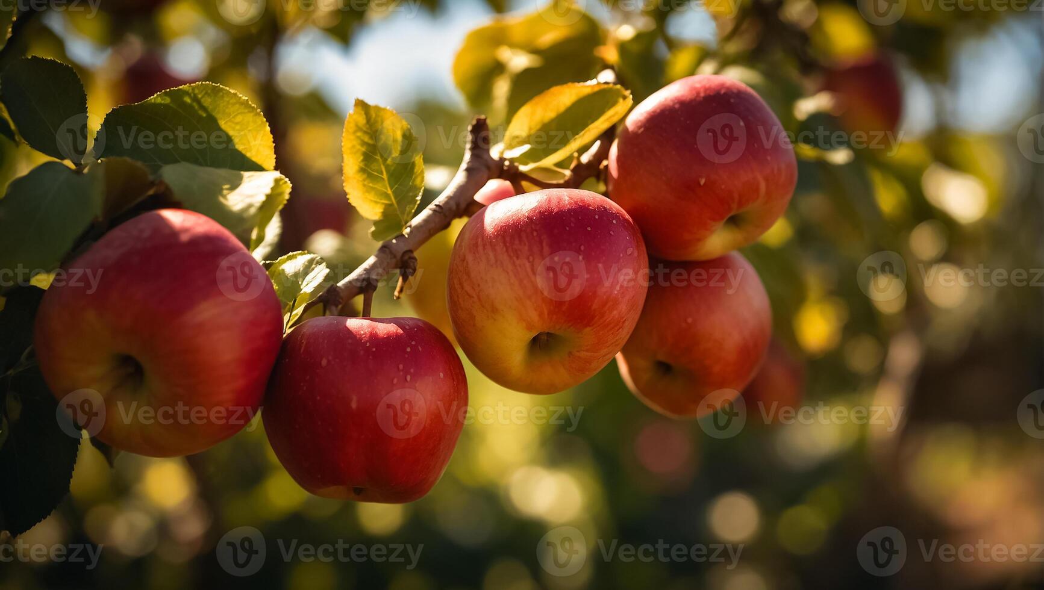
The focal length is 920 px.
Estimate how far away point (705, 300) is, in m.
0.377
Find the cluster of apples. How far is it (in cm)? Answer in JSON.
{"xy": [494, 300], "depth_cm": 31.0}
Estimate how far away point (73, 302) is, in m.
0.268
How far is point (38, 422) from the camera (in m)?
0.321
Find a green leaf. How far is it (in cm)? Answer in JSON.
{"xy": [190, 130], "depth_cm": 31.6}
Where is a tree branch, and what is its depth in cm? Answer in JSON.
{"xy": [451, 211], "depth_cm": 33.4}
